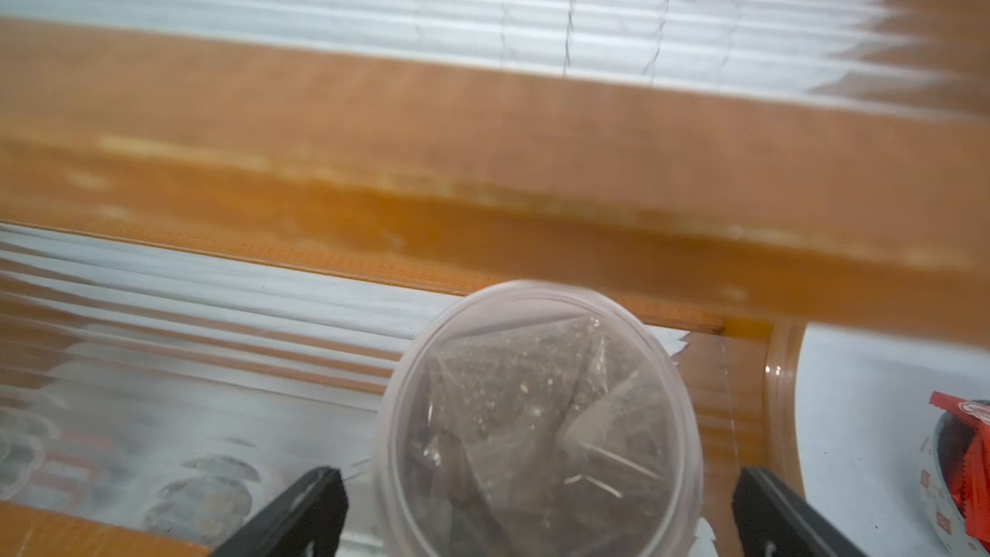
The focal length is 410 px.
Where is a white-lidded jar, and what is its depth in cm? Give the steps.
Pixel: (537, 445)
Opposite edges: (374, 450), (700, 450)
Size in pixels = 700 - 374 = 326 px
Real size ≈ 7.5 cm
Depth = focal length · real size / size in pixels = 410 · 7.5 / 326 = 9.4 cm
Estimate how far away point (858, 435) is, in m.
0.312
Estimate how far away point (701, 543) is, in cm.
13.6
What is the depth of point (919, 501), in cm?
28.6
